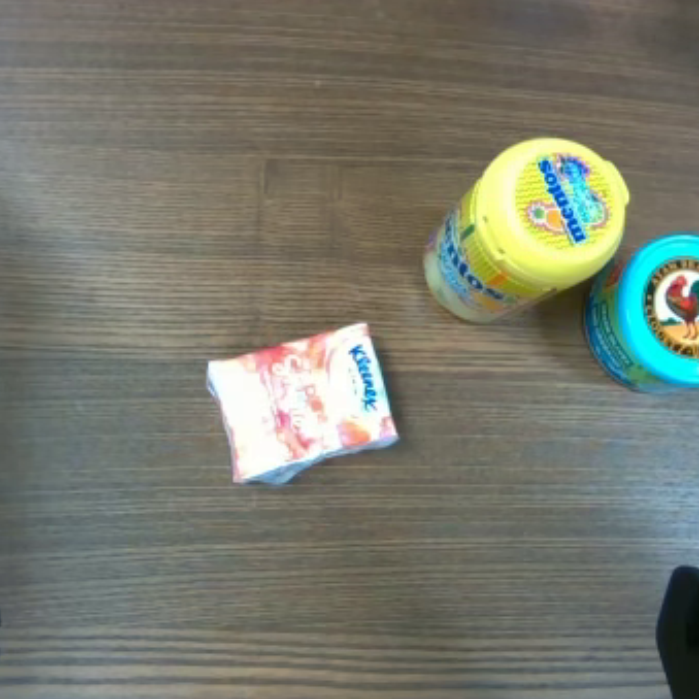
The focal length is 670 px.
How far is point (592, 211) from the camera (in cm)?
24.2
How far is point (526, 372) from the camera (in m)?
0.330
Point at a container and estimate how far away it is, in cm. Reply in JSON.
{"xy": [524, 240], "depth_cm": 24.0}
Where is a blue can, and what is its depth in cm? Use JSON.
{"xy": [671, 318], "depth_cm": 31.0}
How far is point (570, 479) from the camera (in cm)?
32.5
